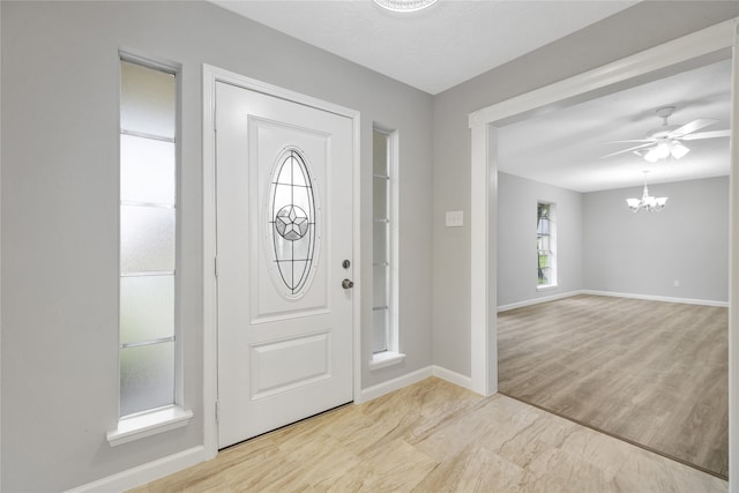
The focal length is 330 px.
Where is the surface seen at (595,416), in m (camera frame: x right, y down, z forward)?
(1.58, 1.18, 2.31)

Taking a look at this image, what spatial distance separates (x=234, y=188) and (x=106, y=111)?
66 cm

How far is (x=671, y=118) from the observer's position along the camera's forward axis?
356cm

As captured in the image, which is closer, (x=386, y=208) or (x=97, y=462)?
(x=97, y=462)

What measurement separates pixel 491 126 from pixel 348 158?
1176mm

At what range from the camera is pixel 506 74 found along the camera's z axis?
2473 mm

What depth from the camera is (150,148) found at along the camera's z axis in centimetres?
176

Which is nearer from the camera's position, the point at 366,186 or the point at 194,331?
the point at 194,331

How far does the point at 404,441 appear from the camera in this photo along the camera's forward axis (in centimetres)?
201

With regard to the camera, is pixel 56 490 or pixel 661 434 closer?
pixel 56 490

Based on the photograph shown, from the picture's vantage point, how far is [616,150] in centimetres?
484

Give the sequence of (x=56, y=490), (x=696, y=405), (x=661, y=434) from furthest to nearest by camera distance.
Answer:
(x=696, y=405) > (x=661, y=434) > (x=56, y=490)

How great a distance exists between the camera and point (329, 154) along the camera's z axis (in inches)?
91.1

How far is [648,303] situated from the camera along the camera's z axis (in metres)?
7.09

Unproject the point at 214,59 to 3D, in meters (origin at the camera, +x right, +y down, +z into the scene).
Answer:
(-0.87, -1.05, 1.86)

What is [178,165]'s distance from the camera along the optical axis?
1790 mm

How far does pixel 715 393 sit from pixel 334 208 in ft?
11.1

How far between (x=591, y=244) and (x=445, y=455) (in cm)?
843

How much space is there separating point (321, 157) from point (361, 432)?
183 centimetres

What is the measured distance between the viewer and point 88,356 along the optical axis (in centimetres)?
153

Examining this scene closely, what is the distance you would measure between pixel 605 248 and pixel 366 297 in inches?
318

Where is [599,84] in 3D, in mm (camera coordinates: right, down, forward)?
(1388, -974, 1993)

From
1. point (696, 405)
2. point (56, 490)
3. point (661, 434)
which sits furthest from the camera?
point (696, 405)
